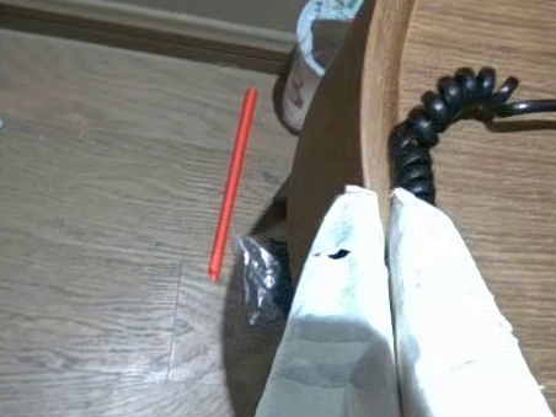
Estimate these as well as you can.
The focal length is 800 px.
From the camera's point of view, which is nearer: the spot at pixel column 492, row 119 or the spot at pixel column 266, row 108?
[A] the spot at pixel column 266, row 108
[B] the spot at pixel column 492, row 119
[B] the spot at pixel column 492, row 119
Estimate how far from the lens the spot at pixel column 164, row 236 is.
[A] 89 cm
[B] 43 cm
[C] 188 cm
[A] 89 cm
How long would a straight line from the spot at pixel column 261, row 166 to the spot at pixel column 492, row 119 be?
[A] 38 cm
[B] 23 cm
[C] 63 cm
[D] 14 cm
[C] 63 cm
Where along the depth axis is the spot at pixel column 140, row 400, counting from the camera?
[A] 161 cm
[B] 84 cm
[B] 84 cm
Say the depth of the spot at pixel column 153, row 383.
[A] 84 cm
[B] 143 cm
[A] 84 cm
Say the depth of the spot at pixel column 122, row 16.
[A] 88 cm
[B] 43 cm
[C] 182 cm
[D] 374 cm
[A] 88 cm
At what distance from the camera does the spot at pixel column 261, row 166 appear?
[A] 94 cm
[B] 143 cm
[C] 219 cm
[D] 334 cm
[A] 94 cm
